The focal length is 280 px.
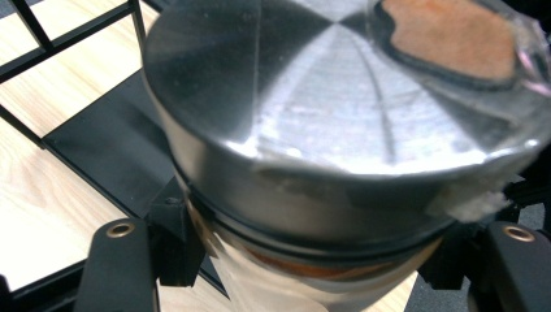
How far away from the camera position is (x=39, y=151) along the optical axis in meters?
0.40

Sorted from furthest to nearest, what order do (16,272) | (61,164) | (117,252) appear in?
(61,164), (16,272), (117,252)

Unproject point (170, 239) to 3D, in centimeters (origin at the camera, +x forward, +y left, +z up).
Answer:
(7.6, 2.8, -2.3)

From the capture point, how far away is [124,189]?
396 mm

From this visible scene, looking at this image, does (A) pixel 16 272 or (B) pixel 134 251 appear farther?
(A) pixel 16 272

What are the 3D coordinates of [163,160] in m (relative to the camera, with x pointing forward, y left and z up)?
(0.423, 0.168, -0.007)

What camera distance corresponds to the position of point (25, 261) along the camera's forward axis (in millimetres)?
358

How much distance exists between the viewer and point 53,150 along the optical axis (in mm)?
394

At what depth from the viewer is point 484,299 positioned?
6.6 cm

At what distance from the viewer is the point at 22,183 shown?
1.264ft

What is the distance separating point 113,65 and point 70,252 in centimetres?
30.7

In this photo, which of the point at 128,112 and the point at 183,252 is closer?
the point at 183,252

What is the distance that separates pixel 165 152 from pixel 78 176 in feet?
0.39

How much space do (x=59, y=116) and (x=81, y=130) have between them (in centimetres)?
4.9

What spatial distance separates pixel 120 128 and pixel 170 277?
0.42 m

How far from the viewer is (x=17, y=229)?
0.37 meters

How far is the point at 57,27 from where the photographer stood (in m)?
0.55

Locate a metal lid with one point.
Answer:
(325,117)
